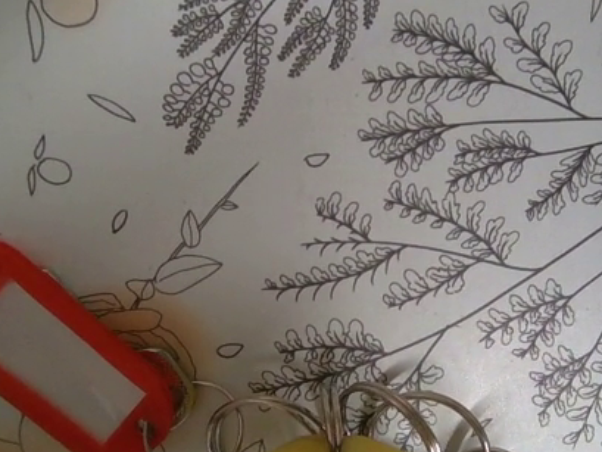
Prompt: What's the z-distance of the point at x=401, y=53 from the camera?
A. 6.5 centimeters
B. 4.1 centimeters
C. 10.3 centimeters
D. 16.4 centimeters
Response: C

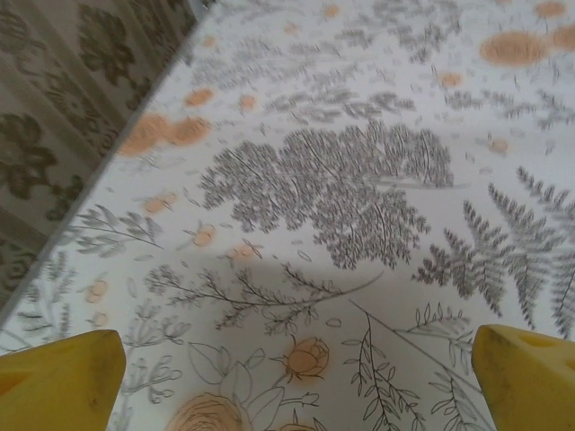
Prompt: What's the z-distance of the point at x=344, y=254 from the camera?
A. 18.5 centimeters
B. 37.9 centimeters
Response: A

